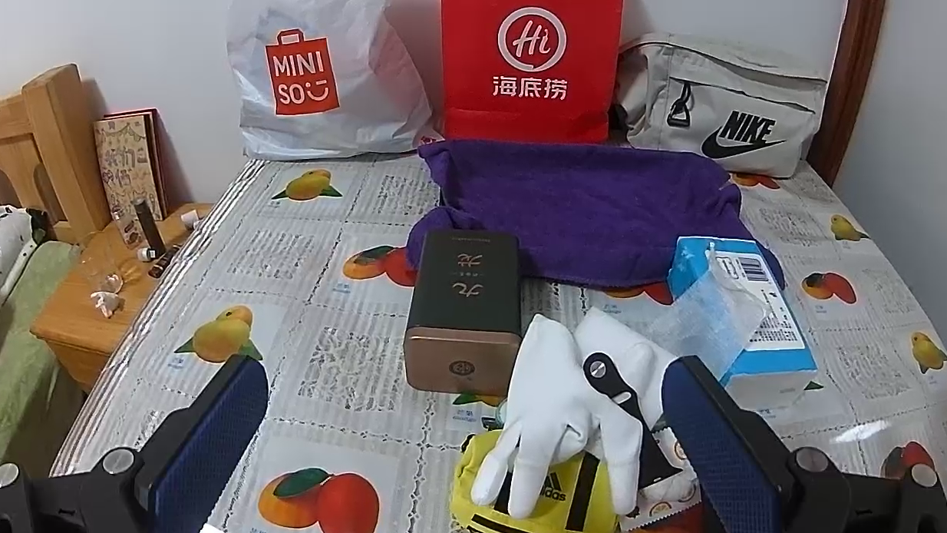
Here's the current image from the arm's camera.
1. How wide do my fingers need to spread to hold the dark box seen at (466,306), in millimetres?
The dark box seen at (466,306): about 78 millimetres.
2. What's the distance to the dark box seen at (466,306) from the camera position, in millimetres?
It's 328 millimetres away.
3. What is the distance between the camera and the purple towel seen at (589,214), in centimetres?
The purple towel seen at (589,214) sits about 51.7 centimetres away.
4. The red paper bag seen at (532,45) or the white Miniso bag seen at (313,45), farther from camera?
The farther one is the red paper bag.
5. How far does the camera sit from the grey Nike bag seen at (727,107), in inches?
It's about 22.4 inches away.
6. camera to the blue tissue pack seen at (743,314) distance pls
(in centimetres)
The depth is 32.1 centimetres.
